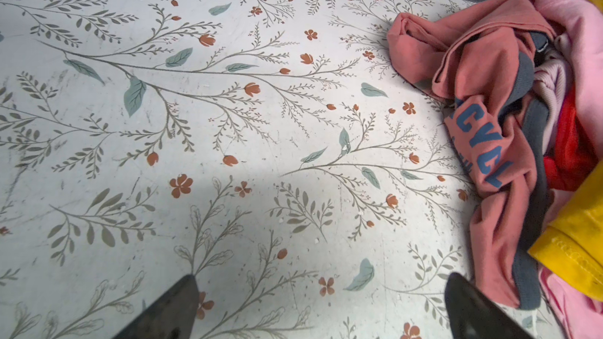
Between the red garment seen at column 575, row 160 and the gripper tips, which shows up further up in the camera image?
the red garment seen at column 575, row 160
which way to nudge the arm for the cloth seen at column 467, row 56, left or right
right
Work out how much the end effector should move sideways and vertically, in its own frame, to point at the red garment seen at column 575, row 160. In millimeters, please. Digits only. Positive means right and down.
[229, 22]
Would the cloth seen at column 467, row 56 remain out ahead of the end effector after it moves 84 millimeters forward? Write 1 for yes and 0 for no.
1
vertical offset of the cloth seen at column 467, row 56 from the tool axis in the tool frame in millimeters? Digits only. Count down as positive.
-53
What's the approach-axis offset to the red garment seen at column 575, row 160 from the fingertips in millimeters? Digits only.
128
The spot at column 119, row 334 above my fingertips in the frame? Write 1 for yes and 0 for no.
0
